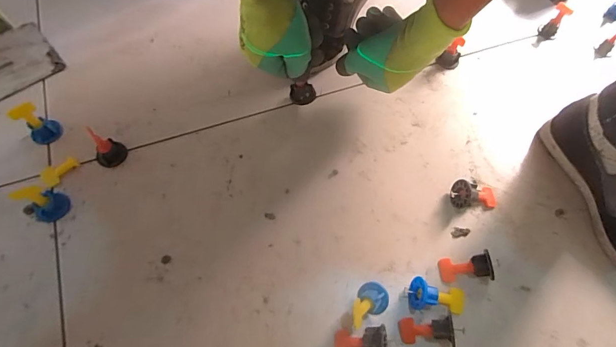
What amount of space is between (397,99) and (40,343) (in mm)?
472

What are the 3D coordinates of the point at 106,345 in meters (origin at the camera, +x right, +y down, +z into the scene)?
(-0.189, 0.162, 0.389)

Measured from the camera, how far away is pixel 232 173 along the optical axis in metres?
0.47

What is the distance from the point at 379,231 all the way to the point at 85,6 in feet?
1.76

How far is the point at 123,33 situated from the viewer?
0.56 meters

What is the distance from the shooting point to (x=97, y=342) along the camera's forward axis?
390 millimetres

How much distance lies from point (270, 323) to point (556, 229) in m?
0.35

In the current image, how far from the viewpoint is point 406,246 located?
0.43m

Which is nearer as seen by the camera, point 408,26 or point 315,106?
point 408,26

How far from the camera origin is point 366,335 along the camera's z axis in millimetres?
372

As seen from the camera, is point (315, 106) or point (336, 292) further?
point (315, 106)

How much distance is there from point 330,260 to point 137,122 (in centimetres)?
29.7

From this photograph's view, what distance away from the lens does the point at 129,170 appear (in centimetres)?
47.2

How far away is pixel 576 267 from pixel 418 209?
0.19m

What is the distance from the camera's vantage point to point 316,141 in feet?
1.62

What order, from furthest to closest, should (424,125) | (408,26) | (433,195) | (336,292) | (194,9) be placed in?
1. (194,9)
2. (424,125)
3. (433,195)
4. (336,292)
5. (408,26)

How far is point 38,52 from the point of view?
21.22 inches

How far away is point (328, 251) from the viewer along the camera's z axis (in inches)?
16.78

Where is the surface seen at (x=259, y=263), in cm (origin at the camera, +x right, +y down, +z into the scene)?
(-5.1, 9.6, 42.3)

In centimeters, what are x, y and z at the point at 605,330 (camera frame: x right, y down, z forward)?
(31.9, 16.8, 38.5)

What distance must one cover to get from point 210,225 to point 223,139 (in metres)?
0.11

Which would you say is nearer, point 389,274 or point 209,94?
point 389,274

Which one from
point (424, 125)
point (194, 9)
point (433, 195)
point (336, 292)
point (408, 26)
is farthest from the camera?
point (194, 9)
